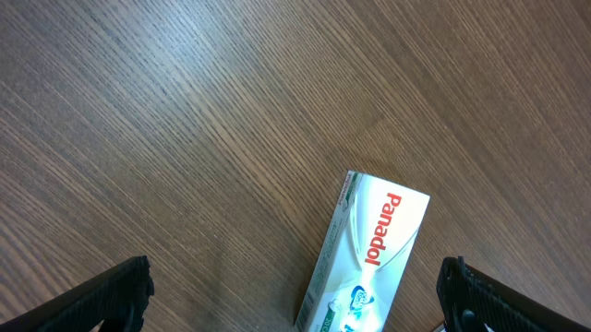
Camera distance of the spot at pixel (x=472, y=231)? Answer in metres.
It's roughly 0.232 metres from the lens.

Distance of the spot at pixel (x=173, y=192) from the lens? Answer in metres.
Estimated at 0.189 metres.

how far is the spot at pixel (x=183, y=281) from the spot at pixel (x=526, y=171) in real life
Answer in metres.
Best guess: 0.271 metres.

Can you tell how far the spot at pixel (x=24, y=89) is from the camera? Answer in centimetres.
The depth is 17.0 centimetres.

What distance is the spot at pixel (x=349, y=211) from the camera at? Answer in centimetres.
About 18.9 centimetres from the camera.

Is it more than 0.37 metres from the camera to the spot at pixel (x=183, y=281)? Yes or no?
no

